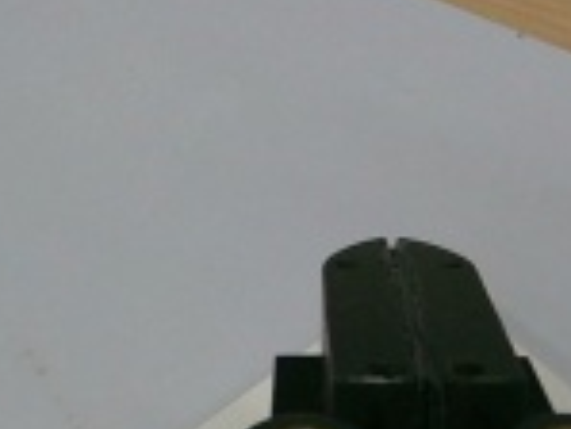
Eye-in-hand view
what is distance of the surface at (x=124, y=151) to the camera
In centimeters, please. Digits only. 23.8
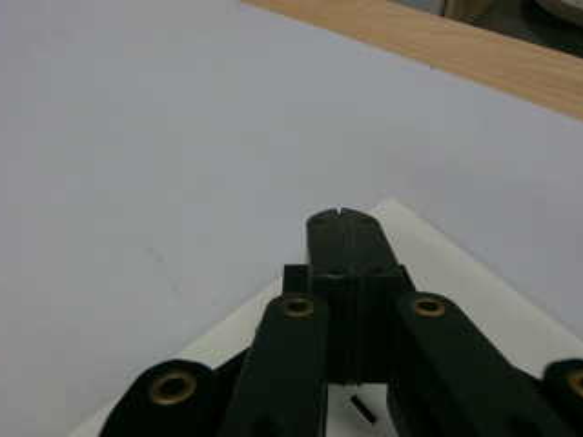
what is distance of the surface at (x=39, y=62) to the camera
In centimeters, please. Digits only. 24.4
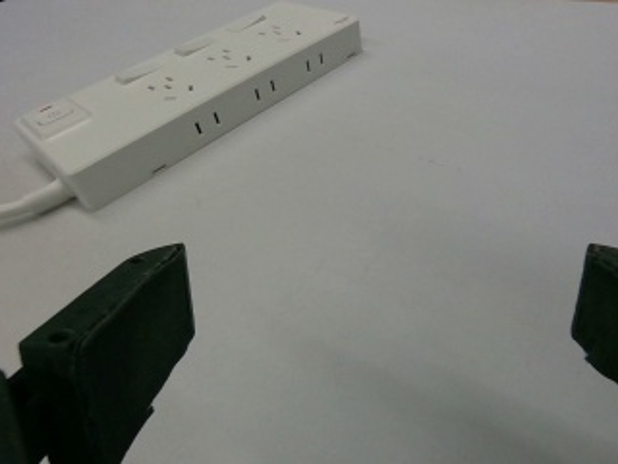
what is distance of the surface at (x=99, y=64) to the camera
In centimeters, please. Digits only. 36.5
